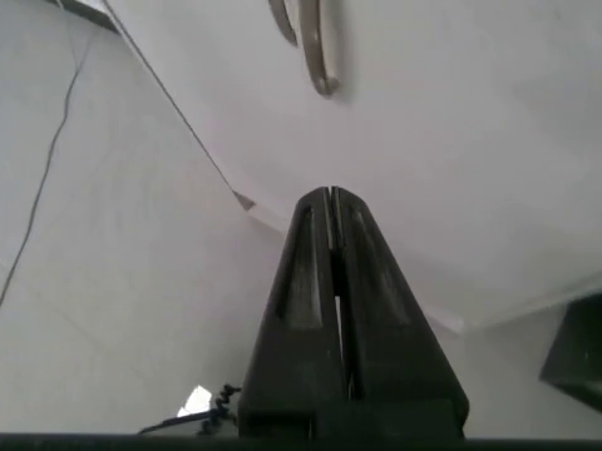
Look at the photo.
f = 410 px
Report the depth value at point <144, 276>. Answer in cm. Digits only.

92.4

How far does point <112, 229> sit from point <162, 110> (cm)? Digits only.

33.6

Using depth, how far is point <47, 198> from point <144, 274> (cm)? Digits only.

38.2

please estimate depth for point <47, 198>
Answer in cm. Digits only.

105.7

Estimate how far point <121, 103> lies from point <144, 276> in the physical scene. Answer in cm. Digits only.

49.0

Let me know the depth of point <144, 274>. Answer in cm. Digits only.

92.5

How far does the camera sit from point <105, 216> (cm)? Digits only.

99.8

